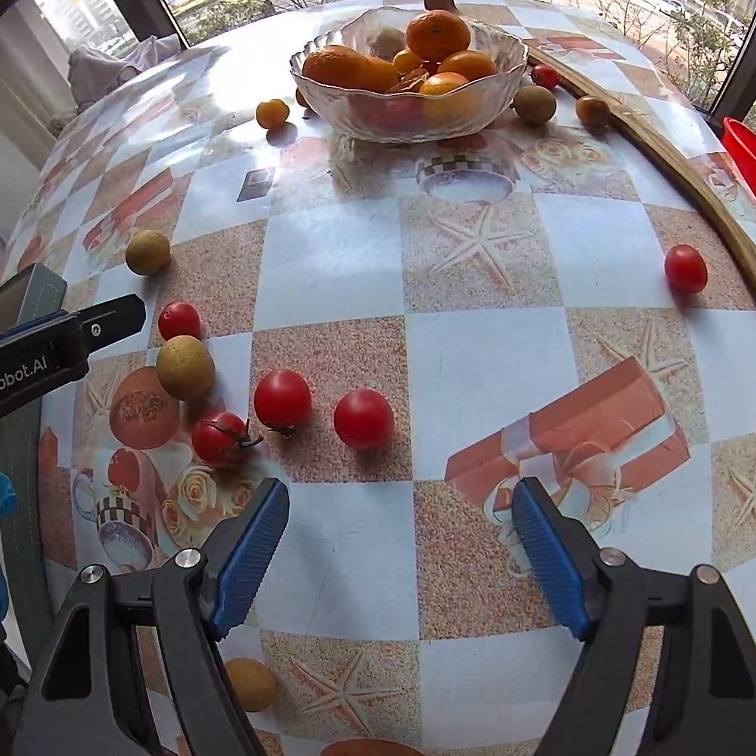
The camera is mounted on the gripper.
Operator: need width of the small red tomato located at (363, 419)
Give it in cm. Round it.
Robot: Around 2 cm.
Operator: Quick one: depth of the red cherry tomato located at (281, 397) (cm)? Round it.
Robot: Around 12 cm.
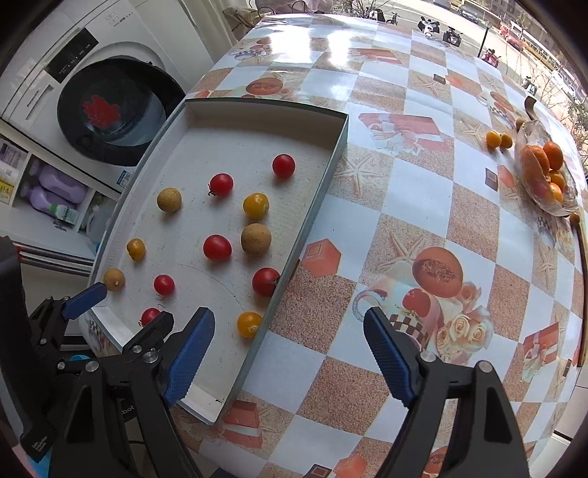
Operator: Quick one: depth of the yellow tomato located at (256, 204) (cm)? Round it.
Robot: Around 18 cm.
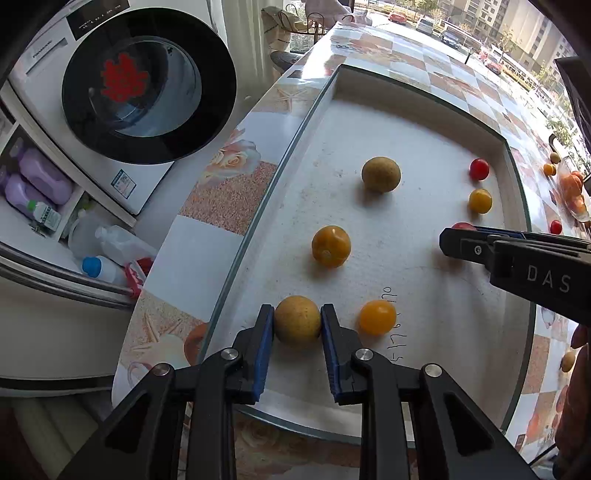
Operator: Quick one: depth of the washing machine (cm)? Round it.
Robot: Around 53 cm.
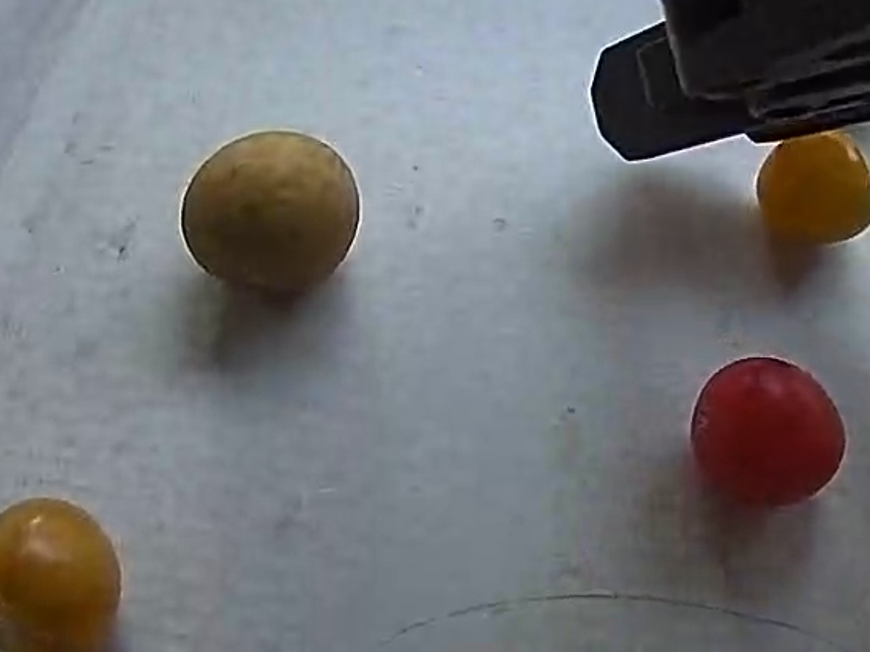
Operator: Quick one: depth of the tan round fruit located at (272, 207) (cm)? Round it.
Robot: Around 13 cm.
